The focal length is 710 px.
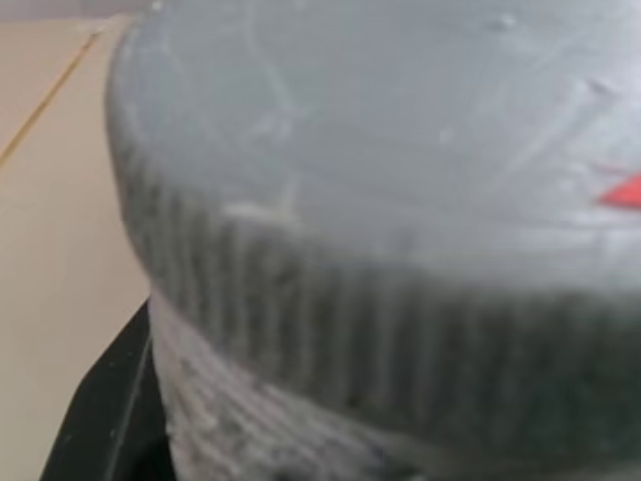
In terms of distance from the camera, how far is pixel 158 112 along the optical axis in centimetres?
5.7

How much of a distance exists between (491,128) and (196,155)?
2.3cm

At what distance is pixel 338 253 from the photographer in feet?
0.153

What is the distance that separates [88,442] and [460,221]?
40mm

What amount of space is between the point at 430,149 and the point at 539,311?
0.59 inches

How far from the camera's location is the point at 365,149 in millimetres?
53

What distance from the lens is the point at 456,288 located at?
1.78 inches

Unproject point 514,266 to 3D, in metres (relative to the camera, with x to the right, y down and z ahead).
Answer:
(0.012, 0.002, 0.046)

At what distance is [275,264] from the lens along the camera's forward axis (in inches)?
1.90

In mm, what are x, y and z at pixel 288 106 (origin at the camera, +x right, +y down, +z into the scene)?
(-3, -11, 56)

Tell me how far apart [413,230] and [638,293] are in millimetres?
15

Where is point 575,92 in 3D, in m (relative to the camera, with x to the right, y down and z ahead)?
(0.022, -0.013, 0.059)

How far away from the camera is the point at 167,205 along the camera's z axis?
0.170 feet

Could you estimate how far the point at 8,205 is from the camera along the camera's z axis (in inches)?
14.73

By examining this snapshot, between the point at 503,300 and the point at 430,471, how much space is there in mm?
17

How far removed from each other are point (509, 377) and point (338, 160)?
0.063 feet

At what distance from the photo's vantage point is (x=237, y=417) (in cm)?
6.0

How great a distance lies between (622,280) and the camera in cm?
4.5
